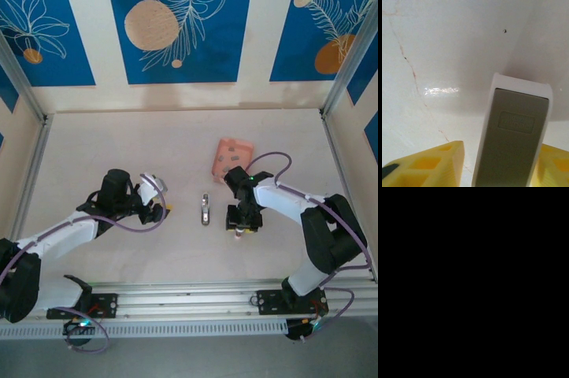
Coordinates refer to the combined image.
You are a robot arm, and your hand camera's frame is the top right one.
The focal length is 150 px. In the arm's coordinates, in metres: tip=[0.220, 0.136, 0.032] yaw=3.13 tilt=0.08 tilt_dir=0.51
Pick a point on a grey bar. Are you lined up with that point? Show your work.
Grey bar: at (516, 117)
Spot straight below the gripper: (496, 148)
Gap right in the image ≈ 0.010 m
Gap up in the image ≈ 0.032 m
Image right, in the arm's axes = (cos(yaw), sin(yaw)) = (cos(3.13), sin(3.13)) = (-1.000, 0.012)
Image up, in the arm's axes = (-sin(yaw), cos(yaw)) = (-0.012, -1.000)
Move = gap right × image right + gap up × image up = 0.010 × (-1.000, 0.012) + 0.032 × (-0.012, -1.000) = (-0.010, -0.032) m
Goal = tip + move = (0.220, 0.136) + (-0.010, -0.032) = (0.210, 0.104) m
Length of the move = √((-0.010)² + (-0.032)²) = 0.034 m
Lined up (within 0.02 m)? 0.034 ≥ 0.02, so no
